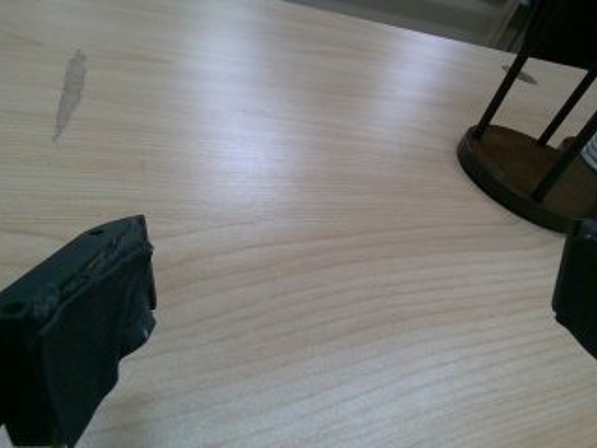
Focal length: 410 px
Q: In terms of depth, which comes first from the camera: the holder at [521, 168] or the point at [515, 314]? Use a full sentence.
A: When the holder at [521, 168] and the point at [515, 314] are compared by distance to the camera, the closer is the point at [515, 314].
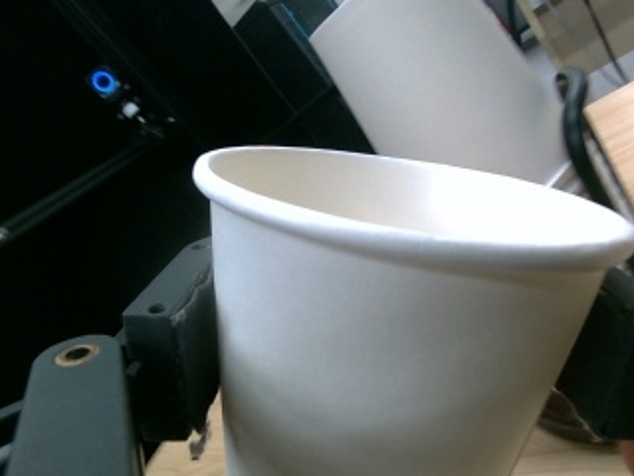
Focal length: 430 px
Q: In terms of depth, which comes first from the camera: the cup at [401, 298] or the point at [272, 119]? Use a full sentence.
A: When the cup at [401, 298] and the point at [272, 119] are compared by distance to the camera, the closer is the cup at [401, 298].
